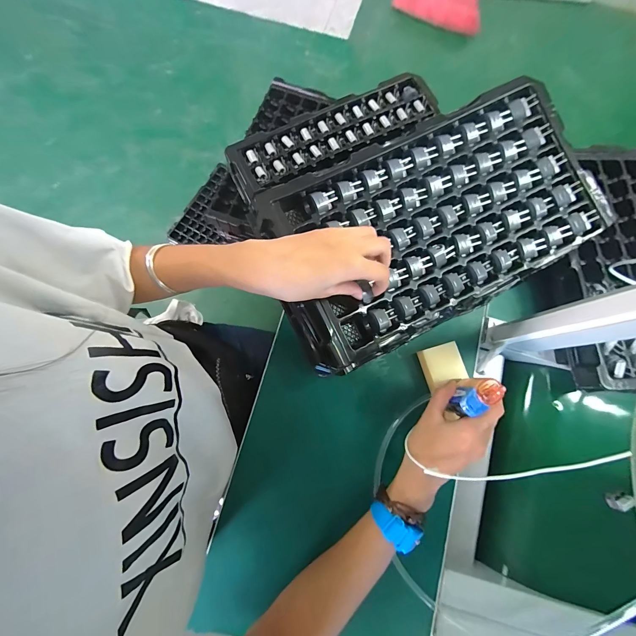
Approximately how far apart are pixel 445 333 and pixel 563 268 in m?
0.187

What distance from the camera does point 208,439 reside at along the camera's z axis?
0.354m

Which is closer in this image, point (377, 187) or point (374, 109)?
point (377, 187)

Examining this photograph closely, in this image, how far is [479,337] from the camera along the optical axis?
458mm

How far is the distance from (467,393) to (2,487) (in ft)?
1.225

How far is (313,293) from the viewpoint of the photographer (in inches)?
11.03

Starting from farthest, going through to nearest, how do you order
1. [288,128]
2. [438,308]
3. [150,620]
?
[288,128] → [438,308] → [150,620]

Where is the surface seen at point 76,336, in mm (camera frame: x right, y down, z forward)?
(-173, 13, 216)

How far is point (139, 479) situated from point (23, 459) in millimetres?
82

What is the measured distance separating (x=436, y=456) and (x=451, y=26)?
2.151 m

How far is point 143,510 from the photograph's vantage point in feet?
0.730

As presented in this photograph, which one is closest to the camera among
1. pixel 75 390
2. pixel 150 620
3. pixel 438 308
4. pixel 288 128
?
pixel 75 390

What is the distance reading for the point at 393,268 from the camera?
34.3 centimetres

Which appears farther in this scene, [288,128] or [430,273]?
[288,128]

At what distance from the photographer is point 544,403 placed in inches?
20.45

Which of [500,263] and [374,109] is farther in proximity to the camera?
[374,109]

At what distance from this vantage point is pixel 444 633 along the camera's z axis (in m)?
0.375

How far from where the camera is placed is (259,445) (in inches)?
16.76

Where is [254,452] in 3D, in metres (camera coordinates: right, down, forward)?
(-0.089, 0.188, 0.422)

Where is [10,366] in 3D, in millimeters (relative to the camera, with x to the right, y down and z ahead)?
(-172, 27, 169)

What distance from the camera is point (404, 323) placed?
331 millimetres

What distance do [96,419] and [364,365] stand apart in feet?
1.078

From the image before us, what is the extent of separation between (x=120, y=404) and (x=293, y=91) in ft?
2.336
